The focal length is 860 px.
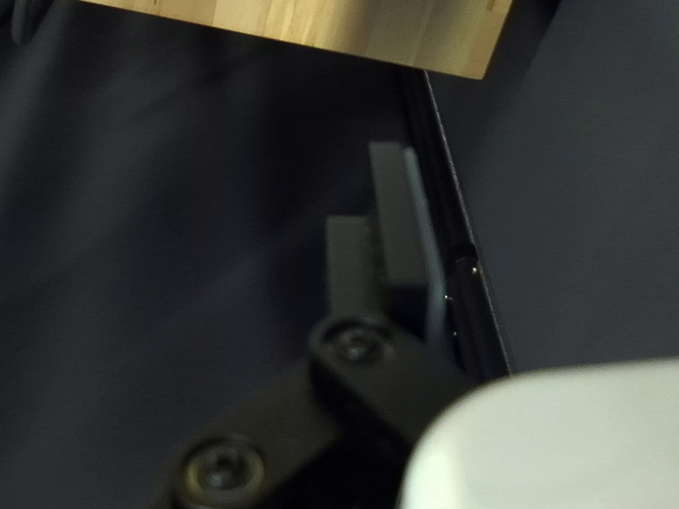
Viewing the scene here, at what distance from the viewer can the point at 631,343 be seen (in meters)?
0.629

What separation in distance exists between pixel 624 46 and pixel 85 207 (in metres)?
0.510

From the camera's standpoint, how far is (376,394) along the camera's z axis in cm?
9.7

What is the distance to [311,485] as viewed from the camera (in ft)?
0.321

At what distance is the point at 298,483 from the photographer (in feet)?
0.313

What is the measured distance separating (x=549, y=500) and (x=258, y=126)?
0.915 metres

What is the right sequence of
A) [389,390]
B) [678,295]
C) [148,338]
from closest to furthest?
1. [389,390]
2. [678,295]
3. [148,338]

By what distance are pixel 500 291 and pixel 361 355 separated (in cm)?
78.5

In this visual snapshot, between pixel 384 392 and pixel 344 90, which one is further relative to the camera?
pixel 344 90

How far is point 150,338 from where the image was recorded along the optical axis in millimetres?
747

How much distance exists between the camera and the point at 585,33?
691 mm

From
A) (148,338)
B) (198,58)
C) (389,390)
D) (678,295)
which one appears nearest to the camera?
(389,390)

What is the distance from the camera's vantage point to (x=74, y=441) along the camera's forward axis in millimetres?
670

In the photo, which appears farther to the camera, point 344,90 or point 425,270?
point 344,90

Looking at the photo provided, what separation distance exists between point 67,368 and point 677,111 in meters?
0.504

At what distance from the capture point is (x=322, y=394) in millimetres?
103

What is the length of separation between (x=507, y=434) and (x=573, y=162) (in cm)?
67.5

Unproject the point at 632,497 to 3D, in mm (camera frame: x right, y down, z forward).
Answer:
(23, 19, 69)

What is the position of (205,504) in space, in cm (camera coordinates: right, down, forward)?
(-1.4, 2.6, 9.1)

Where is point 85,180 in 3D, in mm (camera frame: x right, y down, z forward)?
(-256, -75, 855)

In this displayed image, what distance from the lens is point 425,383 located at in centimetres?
9.8

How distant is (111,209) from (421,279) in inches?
30.15

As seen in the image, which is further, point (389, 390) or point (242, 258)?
point (242, 258)
